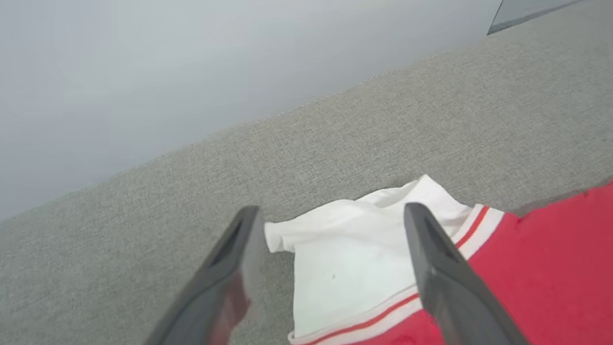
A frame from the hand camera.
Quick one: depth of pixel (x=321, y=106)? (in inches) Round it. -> 13 in.
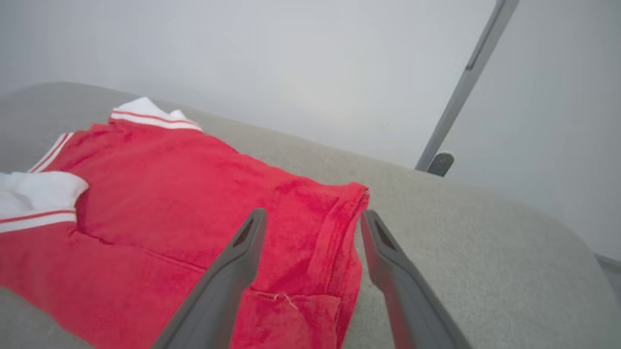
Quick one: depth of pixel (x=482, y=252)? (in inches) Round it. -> 10 in.
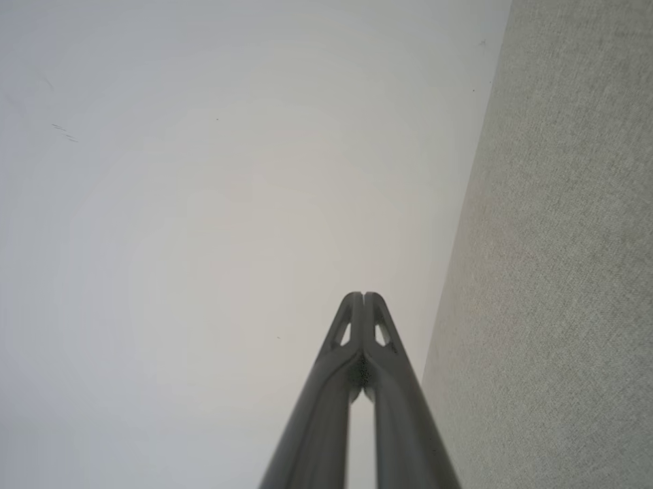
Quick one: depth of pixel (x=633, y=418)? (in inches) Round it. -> 5 in.
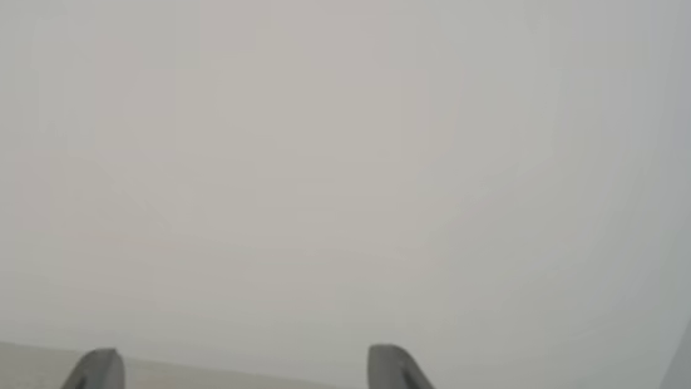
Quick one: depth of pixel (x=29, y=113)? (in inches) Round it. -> 23 in.
